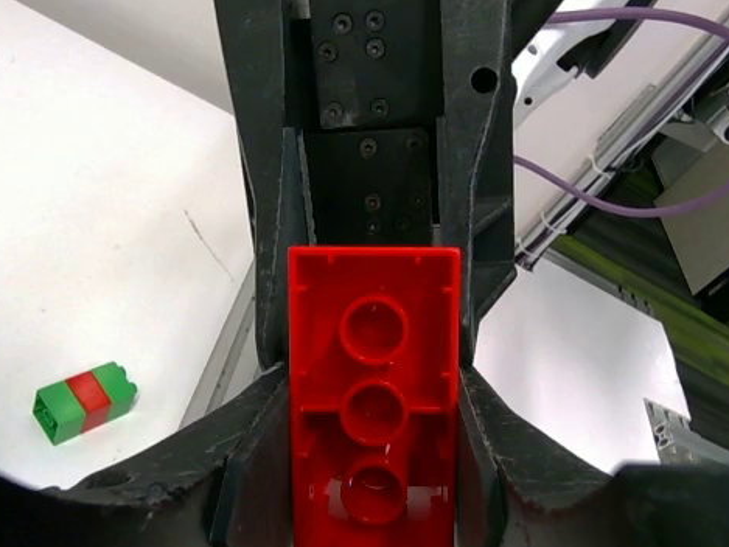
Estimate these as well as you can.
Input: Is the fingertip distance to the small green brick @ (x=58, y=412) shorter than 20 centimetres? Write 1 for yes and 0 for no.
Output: 0
